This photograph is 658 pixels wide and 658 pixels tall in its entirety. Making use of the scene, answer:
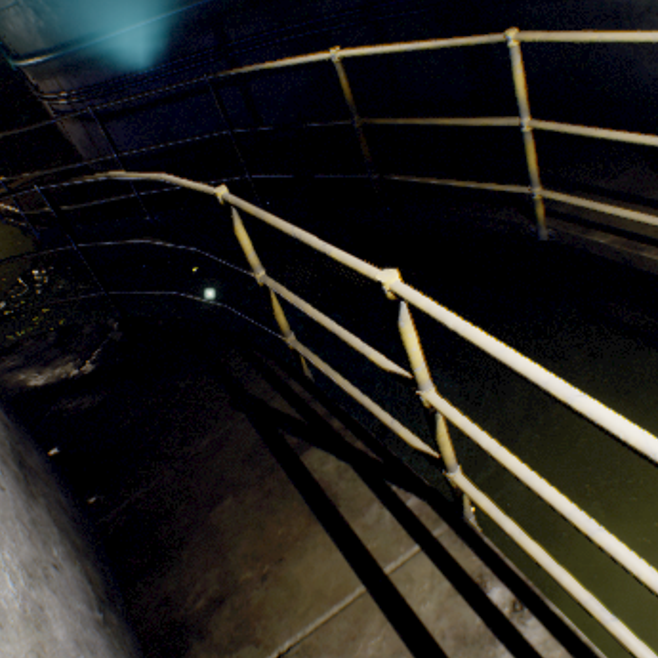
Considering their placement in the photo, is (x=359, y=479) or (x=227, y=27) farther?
(x=227, y=27)

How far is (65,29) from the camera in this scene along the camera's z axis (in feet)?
21.0

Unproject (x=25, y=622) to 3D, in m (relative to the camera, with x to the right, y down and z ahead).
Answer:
(-0.83, 0.79, 1.65)

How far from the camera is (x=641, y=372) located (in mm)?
4028

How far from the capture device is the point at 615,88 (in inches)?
178

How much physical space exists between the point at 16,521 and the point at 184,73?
5.73 metres

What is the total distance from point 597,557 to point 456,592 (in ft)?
4.36

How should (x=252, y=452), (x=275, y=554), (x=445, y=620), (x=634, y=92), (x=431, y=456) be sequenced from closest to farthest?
(x=445, y=620) → (x=431, y=456) → (x=275, y=554) → (x=252, y=452) → (x=634, y=92)

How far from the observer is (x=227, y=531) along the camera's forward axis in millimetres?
2942

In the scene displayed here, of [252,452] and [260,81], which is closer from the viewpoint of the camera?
[252,452]

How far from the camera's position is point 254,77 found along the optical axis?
6296 millimetres

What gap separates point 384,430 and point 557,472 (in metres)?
1.15

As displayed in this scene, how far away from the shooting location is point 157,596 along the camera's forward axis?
9.16 feet

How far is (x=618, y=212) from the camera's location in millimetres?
3418

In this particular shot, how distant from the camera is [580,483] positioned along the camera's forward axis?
12.2 ft

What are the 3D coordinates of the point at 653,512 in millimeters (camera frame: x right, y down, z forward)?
(1683, 946, 3500)

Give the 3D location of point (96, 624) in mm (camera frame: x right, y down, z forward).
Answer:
(-855, 1061, 2226)

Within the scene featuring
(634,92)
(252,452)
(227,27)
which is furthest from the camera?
(227,27)

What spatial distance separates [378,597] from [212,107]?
575cm

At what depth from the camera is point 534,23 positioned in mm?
4565

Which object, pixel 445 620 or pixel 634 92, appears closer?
pixel 445 620

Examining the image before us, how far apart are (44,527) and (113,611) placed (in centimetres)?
51

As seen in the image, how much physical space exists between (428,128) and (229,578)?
172 inches
